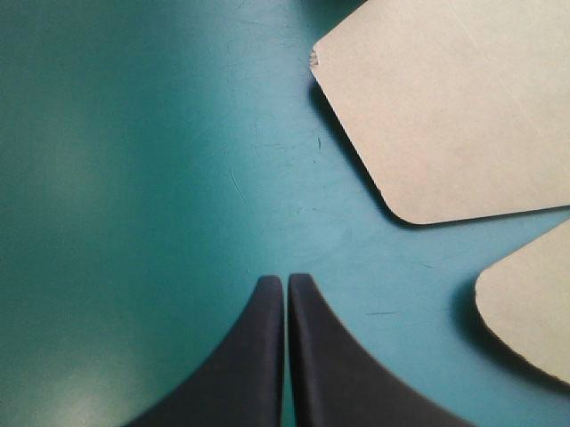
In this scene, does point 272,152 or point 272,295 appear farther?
point 272,152

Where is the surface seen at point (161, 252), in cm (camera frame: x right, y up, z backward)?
(-6.1, -3.1, -22.5)

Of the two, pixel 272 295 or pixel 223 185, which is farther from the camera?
pixel 223 185

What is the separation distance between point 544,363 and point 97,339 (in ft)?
0.68

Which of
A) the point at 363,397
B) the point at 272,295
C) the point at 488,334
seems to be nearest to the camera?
the point at 363,397

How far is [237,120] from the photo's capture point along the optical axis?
0.25 meters

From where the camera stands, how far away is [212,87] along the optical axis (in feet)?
0.86

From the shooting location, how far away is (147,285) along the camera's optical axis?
0.719 feet

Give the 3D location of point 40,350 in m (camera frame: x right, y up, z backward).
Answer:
(-0.113, -0.074, -0.209)

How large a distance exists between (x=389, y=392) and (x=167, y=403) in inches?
1.28

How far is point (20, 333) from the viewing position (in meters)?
0.21

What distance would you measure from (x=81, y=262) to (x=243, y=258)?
8.2cm

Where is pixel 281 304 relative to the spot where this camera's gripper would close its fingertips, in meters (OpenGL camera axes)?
(-0.002, 0.006, 0.021)

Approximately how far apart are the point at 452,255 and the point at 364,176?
60mm

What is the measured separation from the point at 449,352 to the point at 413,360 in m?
0.02

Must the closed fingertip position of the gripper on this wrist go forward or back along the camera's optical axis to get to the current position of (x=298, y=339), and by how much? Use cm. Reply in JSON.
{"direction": "back", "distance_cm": 3.2}

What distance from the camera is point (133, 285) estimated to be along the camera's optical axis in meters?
0.22

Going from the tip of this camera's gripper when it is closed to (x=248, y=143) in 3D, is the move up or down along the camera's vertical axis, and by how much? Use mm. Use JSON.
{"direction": "up", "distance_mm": 59}

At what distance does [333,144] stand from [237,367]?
0.608ft

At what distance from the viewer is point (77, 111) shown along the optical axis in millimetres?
257

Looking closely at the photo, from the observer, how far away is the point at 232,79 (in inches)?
10.41

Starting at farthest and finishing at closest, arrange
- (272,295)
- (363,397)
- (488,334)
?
(488,334) > (272,295) > (363,397)

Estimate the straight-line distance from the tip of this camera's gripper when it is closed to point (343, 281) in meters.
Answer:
0.10

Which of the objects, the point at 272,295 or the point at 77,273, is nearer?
the point at 272,295

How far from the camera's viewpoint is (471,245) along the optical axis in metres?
0.22

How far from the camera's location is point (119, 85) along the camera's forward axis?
26.4 centimetres

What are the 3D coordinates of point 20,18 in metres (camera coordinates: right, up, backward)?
(-0.166, 0.111, -0.284)
